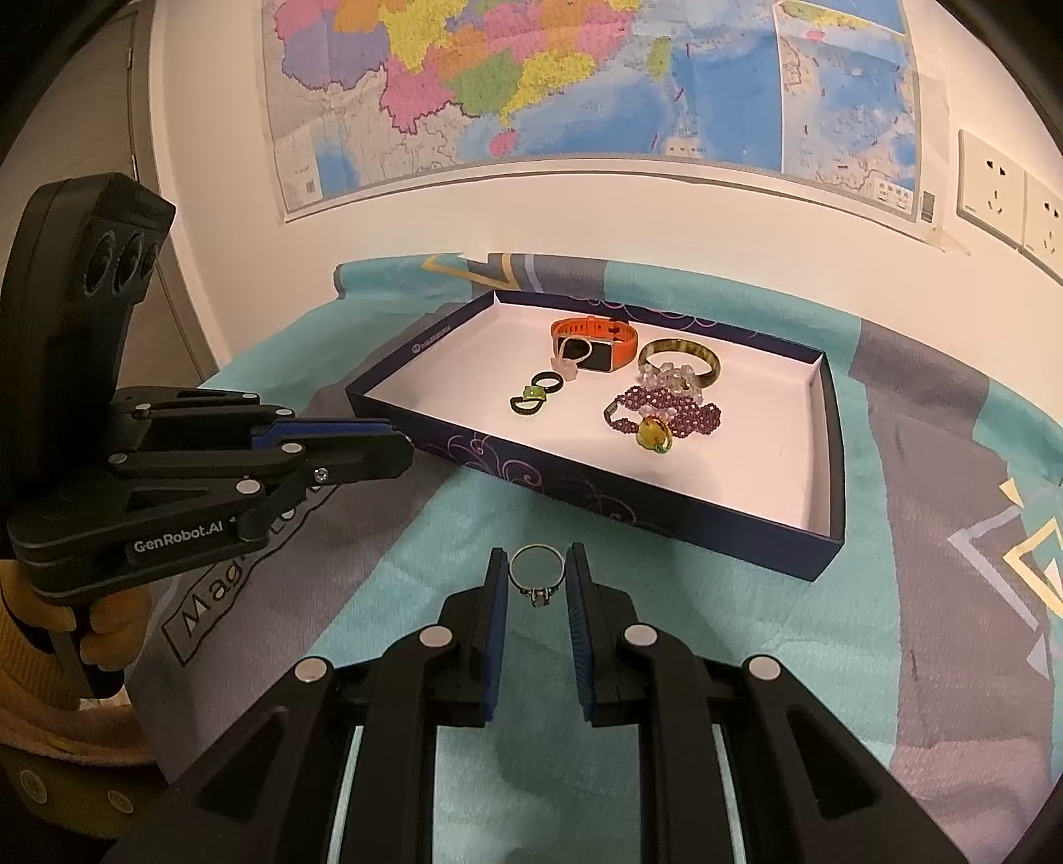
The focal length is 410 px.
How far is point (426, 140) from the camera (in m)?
0.366
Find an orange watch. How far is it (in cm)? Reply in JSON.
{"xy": [599, 343], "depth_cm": 27.6}
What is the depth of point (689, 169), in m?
0.278
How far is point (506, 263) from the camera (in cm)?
41.7
